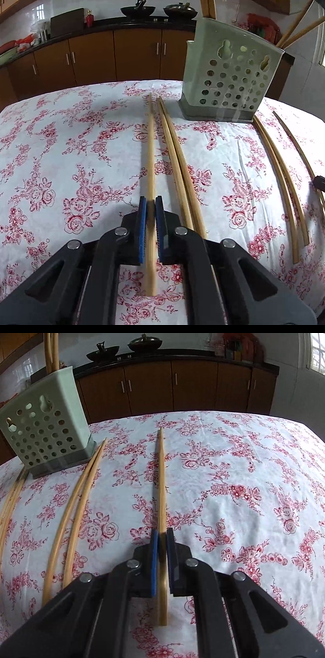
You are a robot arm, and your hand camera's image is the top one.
What's the distance from my viewpoint to the table at x=51, y=150 in metres?
0.155
What's the distance from my viewpoint to the pale green perforated utensil holder at x=229, y=77 in metres?
0.160
What's the distance from my viewpoint to the wooden chopstick at x=151, y=155 in metres?
0.159
What's the distance from my viewpoint to the spot at pixel x=264, y=175 in metres?
0.158
What's the distance from my viewpoint to the spot at pixel x=73, y=91 in metres?
0.244
What's the distance from my viewpoint to the spot at pixel x=75, y=68 in metres?
0.972
